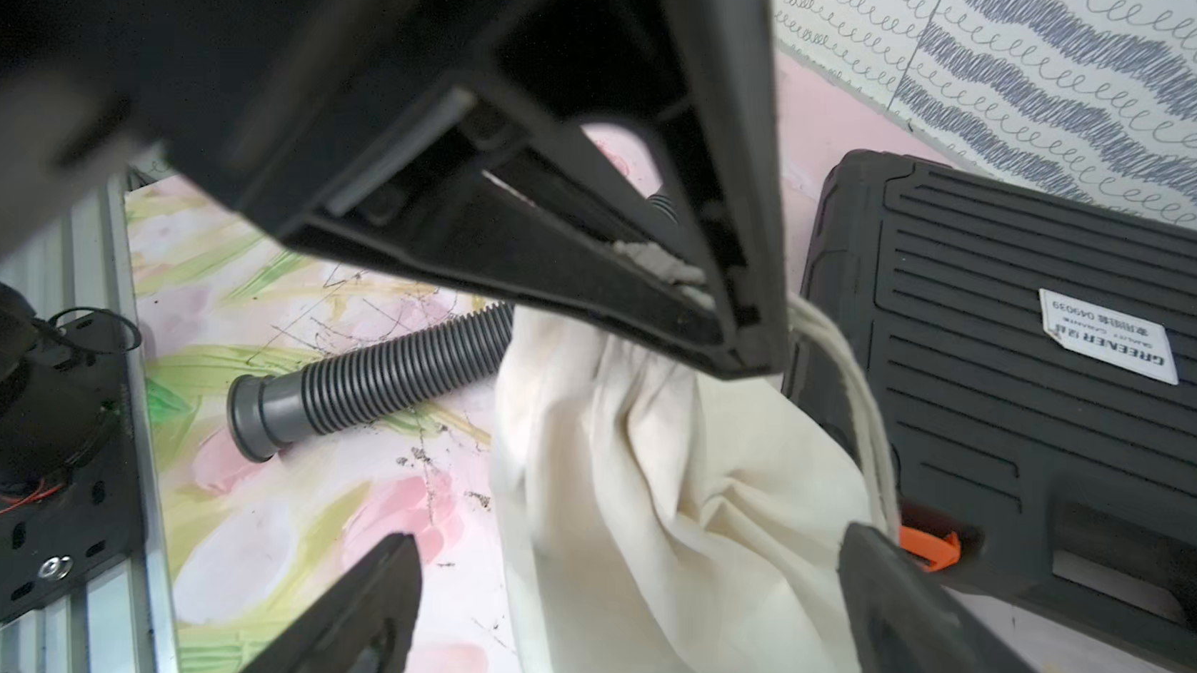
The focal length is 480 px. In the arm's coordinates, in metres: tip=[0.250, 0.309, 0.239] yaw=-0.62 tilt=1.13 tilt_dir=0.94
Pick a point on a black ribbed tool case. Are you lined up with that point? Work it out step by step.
Black ribbed tool case: pixel (1133, 486)
Going straight down, the gripper lands at: (615, 641)
Offset right in the picture: about 0.263 m
Offset up in the picture: about 0.057 m
Picture right, in the arm's axes = (cos(yaw), sin(yaw)) = (cos(-0.62), sin(-0.62)) = (0.814, -0.581)
Picture up, in the arm's axes = (-sin(yaw), cos(yaw)) = (0.581, 0.814)
Move = offset right * picture right + offset up * picture up = 0.263 * (0.814, -0.581) + 0.057 * (0.581, 0.814) = (0.247, -0.106) m
Goal = tip + move = (0.250, 0.309) + (0.247, -0.106) = (0.497, 0.203) m
Length of the move = sqrt(0.247^2 + (-0.106)^2) = 0.269 m
Lined up (within 0.02 m)? 0.269 >= 0.02, so no
